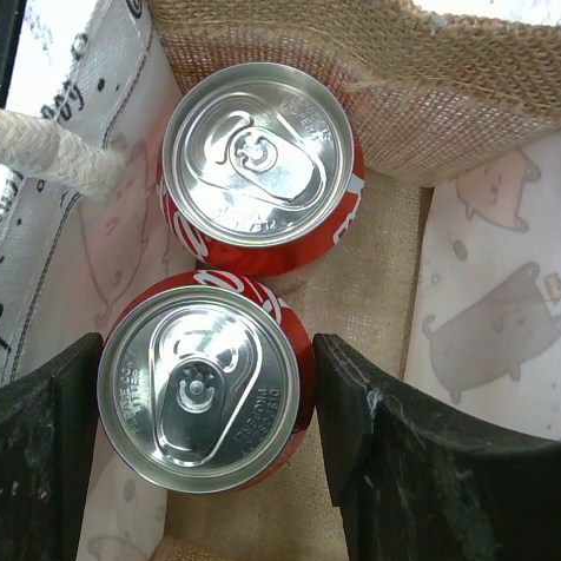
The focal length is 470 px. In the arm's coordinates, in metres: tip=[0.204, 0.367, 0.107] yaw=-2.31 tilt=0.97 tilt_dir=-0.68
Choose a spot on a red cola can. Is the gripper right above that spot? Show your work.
Red cola can: pixel (203, 383)
Where the gripper would land: (210, 341)
Offset right in the picture ≈ 0.001 m
Offset up in the picture ≈ -0.010 m
Picture right, in the arm's axes = (cos(yaw), sin(yaw)) = (cos(-2.31), sin(-2.31)) = (-0.674, -0.739)
Picture up, in the arm's axes = (-sin(yaw), cos(yaw)) = (0.739, -0.674)
Move = offset right × picture right + offset up × picture up = 0.001 × (-0.674, -0.739) + (-0.010) × (0.739, -0.674) = (-0.008, 0.006) m
New position = tip + move = (0.204, 0.367) + (-0.008, 0.006) = (0.196, 0.373) m
Length of the move = √((-0.008)² + 0.006²) = 0.010 m
Lined up (within 0.02 m)? 0.010 < 0.02, so yes
